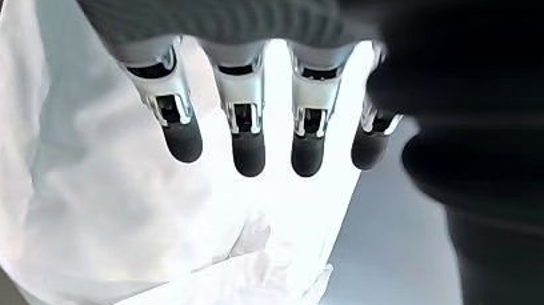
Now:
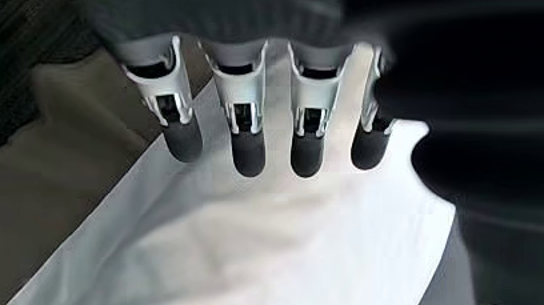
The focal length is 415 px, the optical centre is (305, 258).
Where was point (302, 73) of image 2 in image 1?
on the gripper
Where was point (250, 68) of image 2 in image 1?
on the gripper
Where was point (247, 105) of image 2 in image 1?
on the gripper
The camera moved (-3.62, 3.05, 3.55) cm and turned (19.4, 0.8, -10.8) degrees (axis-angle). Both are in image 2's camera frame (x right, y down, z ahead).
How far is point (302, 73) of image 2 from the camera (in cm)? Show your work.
Match in image 1: it moves with the camera, so can't triangulate
Depth by eye ≈ 12.7 cm
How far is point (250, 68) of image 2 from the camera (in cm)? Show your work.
Match in image 1: it moves with the camera, so can't triangulate
Depth by eye ≈ 13.2 cm
